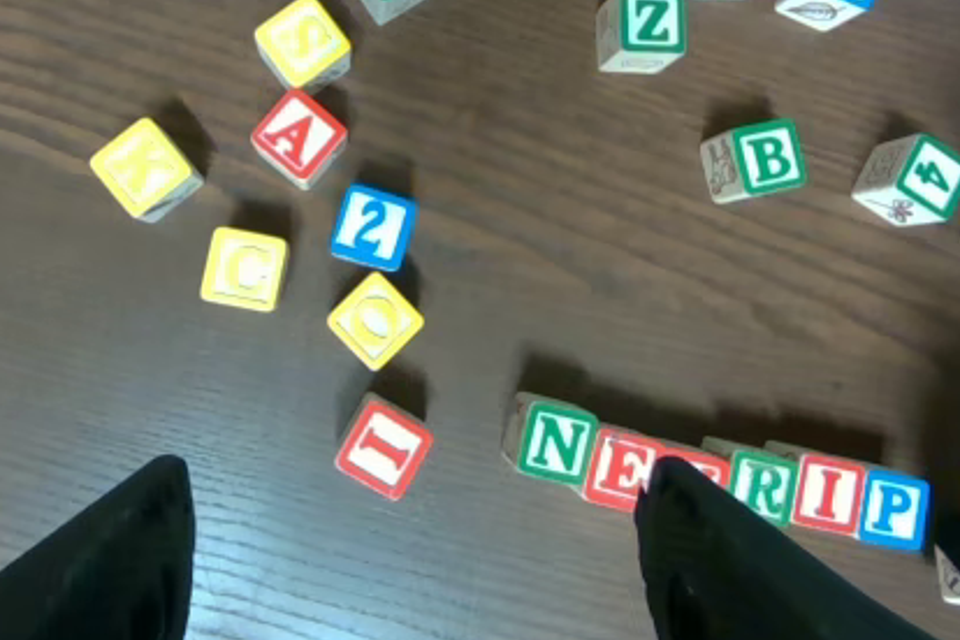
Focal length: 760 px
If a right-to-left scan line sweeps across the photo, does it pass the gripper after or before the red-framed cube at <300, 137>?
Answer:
Before
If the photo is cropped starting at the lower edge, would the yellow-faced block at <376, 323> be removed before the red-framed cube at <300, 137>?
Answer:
Yes
